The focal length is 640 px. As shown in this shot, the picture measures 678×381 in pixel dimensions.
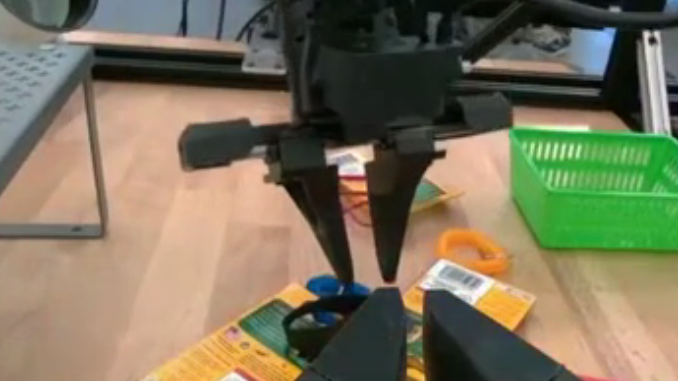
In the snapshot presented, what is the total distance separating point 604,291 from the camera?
1.441ft

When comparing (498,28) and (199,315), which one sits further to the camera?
(498,28)

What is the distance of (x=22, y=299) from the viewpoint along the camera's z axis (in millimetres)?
392

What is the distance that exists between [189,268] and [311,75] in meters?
0.179

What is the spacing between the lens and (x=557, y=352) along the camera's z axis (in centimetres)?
38.2

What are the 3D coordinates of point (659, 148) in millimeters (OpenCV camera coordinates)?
(281, -37, 547)

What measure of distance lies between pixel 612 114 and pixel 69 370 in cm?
64.0

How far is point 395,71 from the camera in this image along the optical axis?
0.288m

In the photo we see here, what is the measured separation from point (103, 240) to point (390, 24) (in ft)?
0.849

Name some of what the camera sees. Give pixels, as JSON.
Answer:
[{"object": "blue coil", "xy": [325, 285]}]

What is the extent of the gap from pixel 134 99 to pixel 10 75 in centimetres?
33.6

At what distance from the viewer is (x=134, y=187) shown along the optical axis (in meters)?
0.518

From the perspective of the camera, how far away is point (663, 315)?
0.419m

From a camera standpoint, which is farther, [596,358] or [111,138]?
[111,138]

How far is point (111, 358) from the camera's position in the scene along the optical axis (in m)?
0.354

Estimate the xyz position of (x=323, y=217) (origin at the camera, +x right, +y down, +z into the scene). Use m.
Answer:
(-0.008, 0.014, 0.337)

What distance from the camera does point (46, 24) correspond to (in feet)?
1.993

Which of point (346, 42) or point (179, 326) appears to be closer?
point (346, 42)
